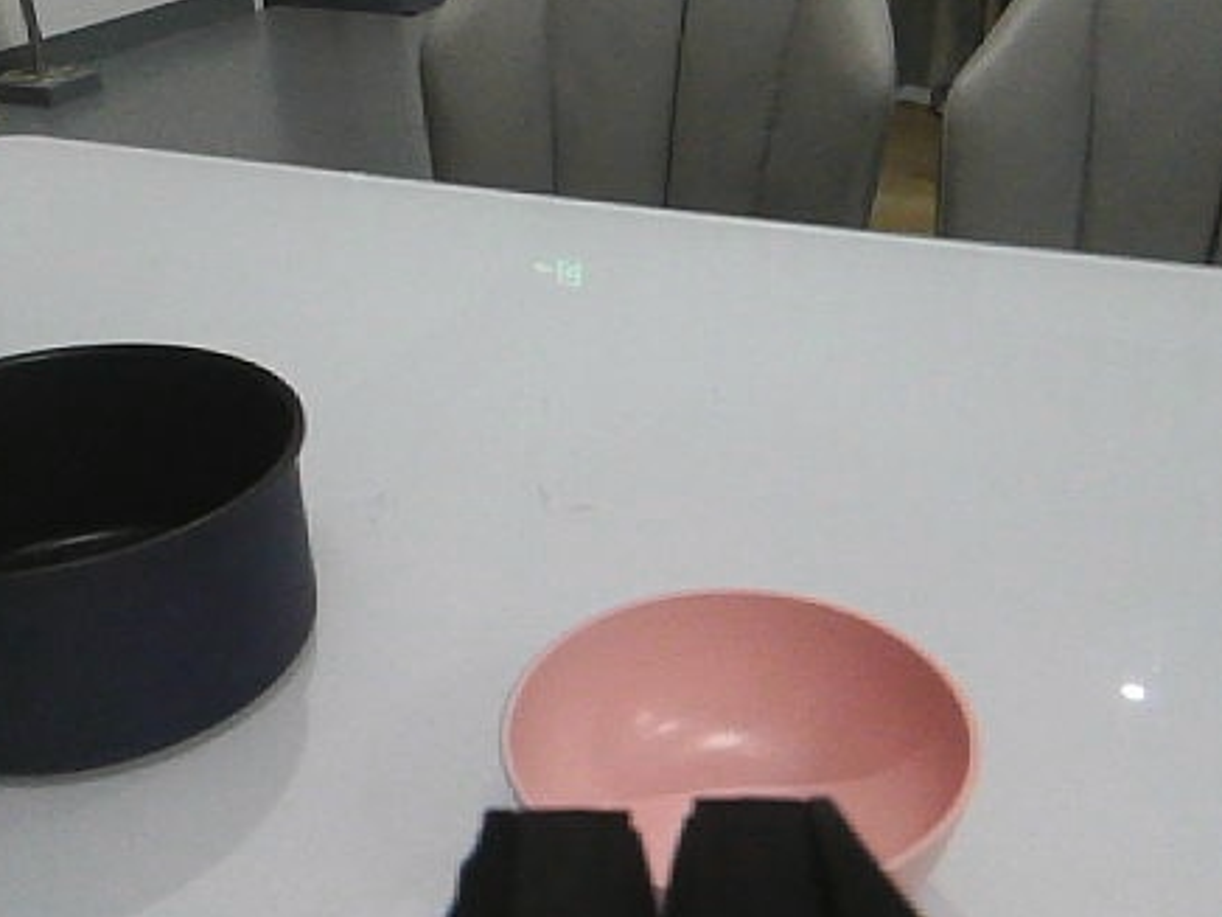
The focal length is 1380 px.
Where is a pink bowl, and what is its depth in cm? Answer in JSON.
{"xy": [671, 702], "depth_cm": 45.0}
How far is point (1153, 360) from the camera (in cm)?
73.4
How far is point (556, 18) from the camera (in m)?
1.412
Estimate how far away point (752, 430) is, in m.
0.670
